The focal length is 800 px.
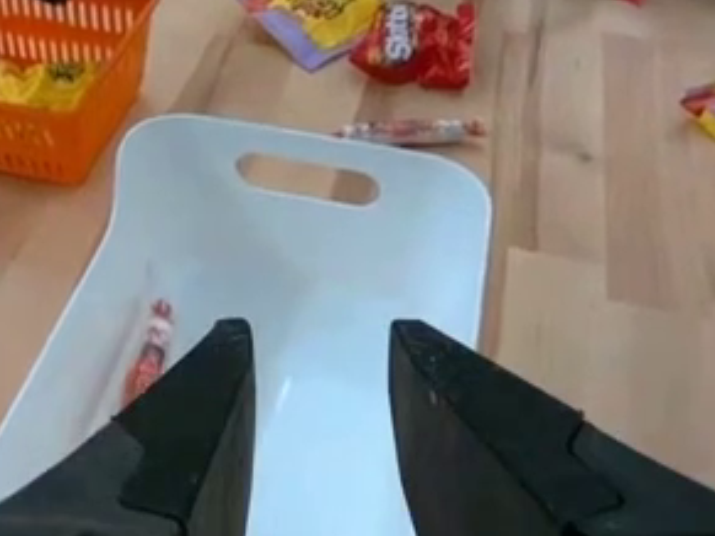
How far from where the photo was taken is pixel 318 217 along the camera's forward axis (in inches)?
12.81

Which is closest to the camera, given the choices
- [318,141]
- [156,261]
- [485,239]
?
[485,239]

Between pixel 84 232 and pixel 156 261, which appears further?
pixel 84 232

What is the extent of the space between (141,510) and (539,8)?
518 millimetres

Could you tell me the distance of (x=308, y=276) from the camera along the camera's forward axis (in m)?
0.35

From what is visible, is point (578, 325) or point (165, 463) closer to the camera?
point (165, 463)

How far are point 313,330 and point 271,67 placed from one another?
0.20m

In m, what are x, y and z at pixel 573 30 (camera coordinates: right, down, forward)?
(0.133, -0.148, 0.508)

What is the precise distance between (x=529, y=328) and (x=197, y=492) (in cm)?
30.1

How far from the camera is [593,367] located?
0.34m

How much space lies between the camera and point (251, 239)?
34.0 cm

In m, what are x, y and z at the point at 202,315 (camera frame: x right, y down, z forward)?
(-0.066, 0.020, 0.334)

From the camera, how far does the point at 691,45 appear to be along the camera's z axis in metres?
0.51

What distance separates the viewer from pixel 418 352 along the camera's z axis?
0.315 feet

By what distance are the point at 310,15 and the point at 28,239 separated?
8.91 inches

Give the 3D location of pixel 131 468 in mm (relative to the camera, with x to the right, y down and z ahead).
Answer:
(-19, 16, 65)

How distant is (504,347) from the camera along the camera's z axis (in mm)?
345

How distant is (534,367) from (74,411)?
183 millimetres

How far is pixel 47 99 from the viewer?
1.323 feet

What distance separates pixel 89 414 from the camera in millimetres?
289

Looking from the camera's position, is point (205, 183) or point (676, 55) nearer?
point (205, 183)

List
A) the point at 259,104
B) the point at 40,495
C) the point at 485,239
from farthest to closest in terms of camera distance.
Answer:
the point at 259,104 > the point at 485,239 > the point at 40,495

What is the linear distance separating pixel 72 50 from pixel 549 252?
28.0cm
